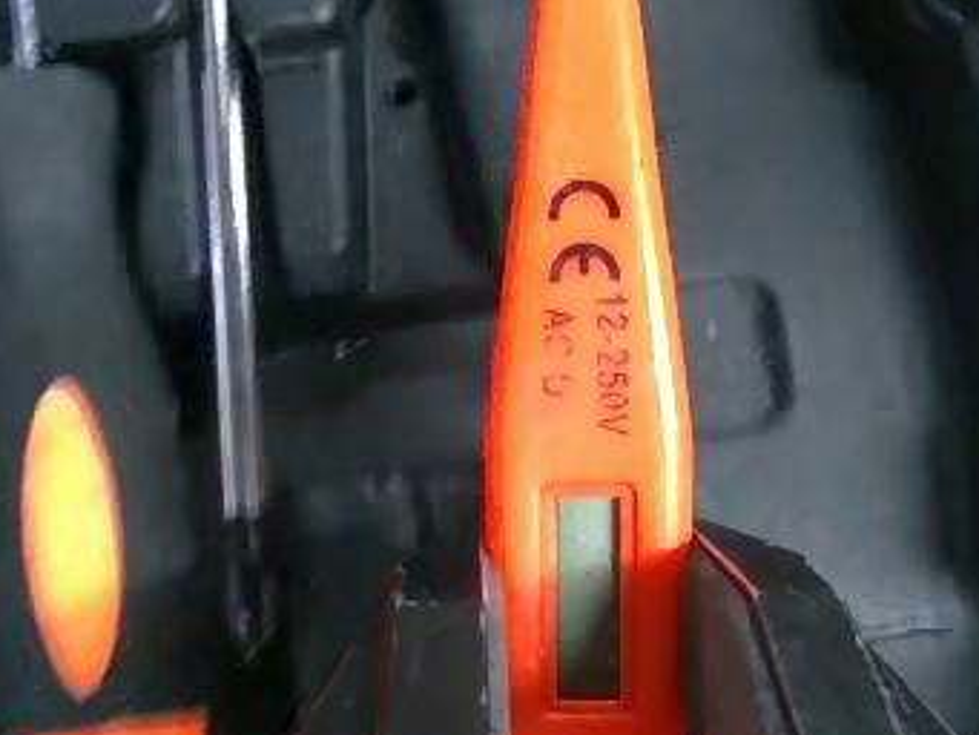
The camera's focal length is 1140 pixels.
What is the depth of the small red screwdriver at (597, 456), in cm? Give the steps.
Physical size ≈ 1.6 cm
Endpoints: (489, 456), (693, 456)
Apparent size = 693 - 489 = 204 px
Depth = focal length × physical size / apparent size = 1140 × 1.6 / 204 = 8.9 cm
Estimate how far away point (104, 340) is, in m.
0.117
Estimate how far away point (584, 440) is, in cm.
8.8
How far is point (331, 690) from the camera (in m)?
0.076
